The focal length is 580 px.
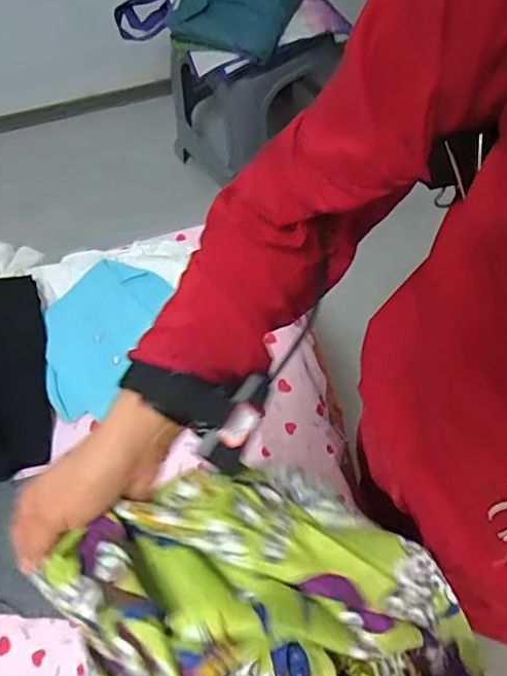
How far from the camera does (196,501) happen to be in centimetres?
40.7

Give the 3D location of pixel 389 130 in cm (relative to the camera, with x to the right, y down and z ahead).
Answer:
(6.8, -10.5, 28.2)

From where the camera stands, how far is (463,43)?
232mm

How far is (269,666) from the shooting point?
32.3 centimetres

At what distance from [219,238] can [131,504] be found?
0.184m

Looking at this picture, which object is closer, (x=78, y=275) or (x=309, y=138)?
(x=309, y=138)

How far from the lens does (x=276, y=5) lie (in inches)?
46.55

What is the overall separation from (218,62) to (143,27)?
0.798ft

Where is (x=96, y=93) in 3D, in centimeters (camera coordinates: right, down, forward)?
(-48.2, -75.5, 178.5)

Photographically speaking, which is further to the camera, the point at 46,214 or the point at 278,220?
the point at 46,214

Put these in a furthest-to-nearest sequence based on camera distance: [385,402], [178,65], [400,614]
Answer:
1. [178,65]
2. [385,402]
3. [400,614]

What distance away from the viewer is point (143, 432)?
1.239 ft

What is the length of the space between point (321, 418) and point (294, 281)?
51.0 cm

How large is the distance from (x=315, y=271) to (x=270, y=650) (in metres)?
0.233

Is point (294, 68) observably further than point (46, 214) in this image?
No

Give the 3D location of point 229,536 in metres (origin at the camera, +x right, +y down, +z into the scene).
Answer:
(-0.014, 0.125, 0.374)

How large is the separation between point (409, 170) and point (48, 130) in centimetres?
162.9

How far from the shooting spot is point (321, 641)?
343mm

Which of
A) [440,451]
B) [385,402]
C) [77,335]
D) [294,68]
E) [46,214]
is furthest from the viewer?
[46,214]

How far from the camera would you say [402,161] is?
0.281 meters

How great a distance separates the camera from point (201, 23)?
3.790 feet

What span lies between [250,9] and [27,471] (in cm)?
97.3

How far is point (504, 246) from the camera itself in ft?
0.789
